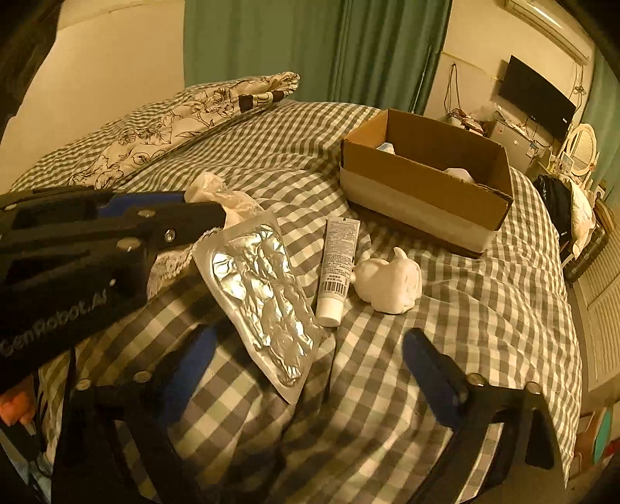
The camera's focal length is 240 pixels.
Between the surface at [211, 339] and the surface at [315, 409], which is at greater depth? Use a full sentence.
Looking at the surface at [211, 339] and the surface at [315, 409], the one further back is the surface at [315, 409].
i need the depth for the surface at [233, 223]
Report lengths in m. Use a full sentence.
In this image, the depth of the surface at [233, 223] is roughly 0.114 m.
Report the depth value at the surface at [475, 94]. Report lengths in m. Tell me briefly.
The camera depth at the surface at [475, 94] is 1.223 m.
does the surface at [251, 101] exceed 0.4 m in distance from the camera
yes
